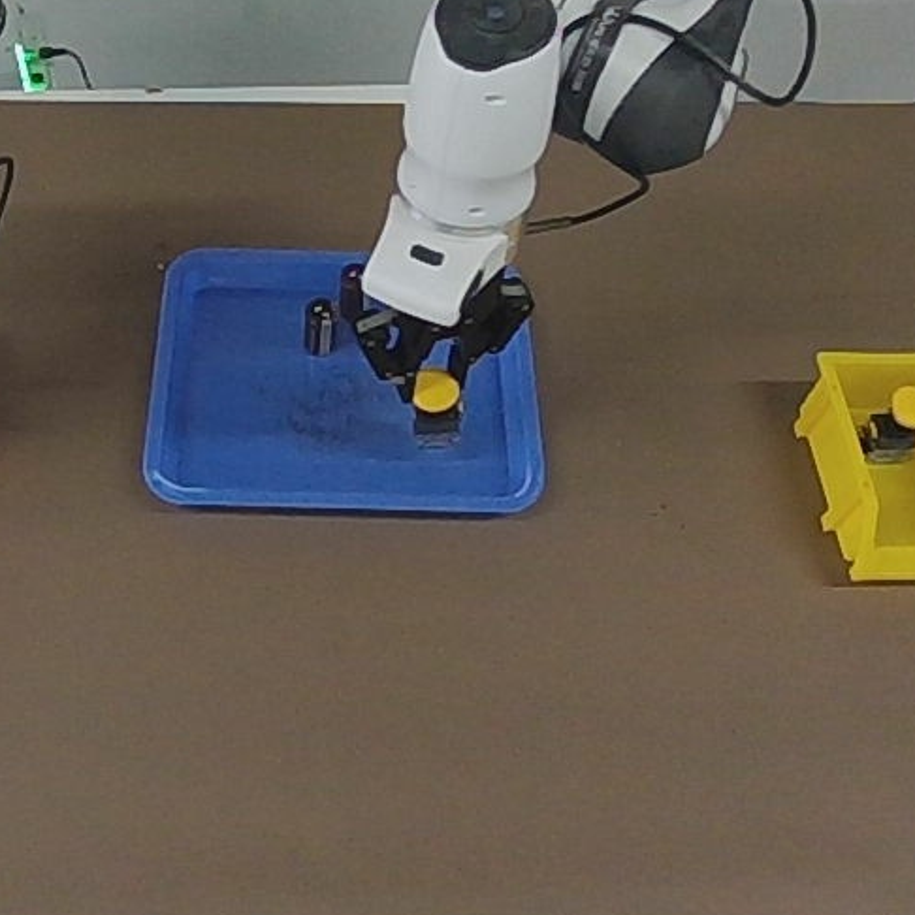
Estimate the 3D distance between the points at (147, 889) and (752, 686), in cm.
47.3
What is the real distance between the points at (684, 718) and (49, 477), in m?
0.54
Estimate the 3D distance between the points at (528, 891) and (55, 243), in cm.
70.0
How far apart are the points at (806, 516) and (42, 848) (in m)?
0.66
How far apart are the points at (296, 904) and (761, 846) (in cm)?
33.0
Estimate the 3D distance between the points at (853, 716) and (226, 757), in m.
0.47
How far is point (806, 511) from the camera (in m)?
0.97
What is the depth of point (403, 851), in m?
0.81
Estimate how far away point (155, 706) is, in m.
0.87
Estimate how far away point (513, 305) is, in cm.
85.8
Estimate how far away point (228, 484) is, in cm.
96.2
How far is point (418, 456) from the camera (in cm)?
99.3
